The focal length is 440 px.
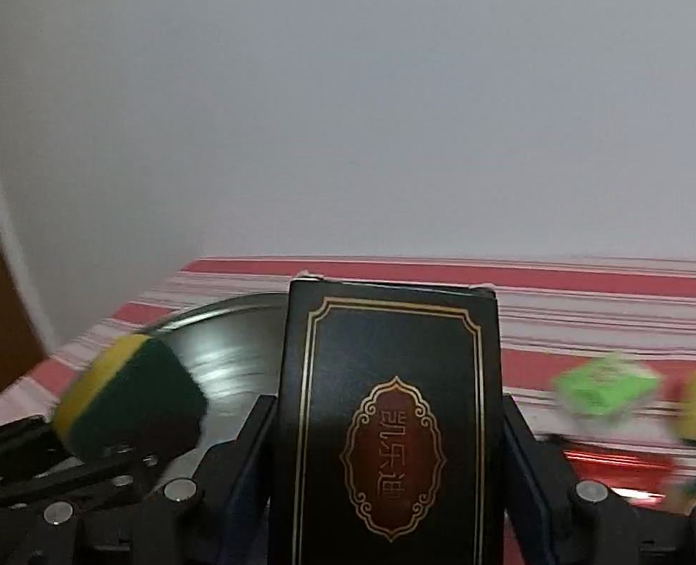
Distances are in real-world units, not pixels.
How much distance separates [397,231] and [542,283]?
0.712 ft

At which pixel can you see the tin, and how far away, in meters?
[229,342], 0.396 meters

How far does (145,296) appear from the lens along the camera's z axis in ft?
2.157

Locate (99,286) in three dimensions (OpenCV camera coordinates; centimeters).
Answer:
(-62.0, 0.7, 97.0)

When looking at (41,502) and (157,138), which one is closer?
(41,502)

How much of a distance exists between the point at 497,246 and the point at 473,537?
505 millimetres

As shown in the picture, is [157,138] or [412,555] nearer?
[412,555]

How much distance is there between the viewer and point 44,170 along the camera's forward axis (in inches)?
34.78

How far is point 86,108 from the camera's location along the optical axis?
73.3cm

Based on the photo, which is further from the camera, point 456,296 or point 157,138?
point 157,138

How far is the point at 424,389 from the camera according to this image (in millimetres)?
105

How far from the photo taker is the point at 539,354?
1.137ft

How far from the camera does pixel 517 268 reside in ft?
1.687

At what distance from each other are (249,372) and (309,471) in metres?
0.301

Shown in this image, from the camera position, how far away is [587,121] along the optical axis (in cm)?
43.7

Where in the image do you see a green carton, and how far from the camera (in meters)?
(606, 389), 0.244 meters

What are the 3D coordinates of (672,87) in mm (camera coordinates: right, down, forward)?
(373, -233, 372)

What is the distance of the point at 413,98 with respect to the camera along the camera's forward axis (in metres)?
0.509

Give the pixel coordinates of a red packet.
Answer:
(620, 467)

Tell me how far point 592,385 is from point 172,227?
0.730m

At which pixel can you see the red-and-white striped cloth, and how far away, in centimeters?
(662, 300), 37.7 centimeters
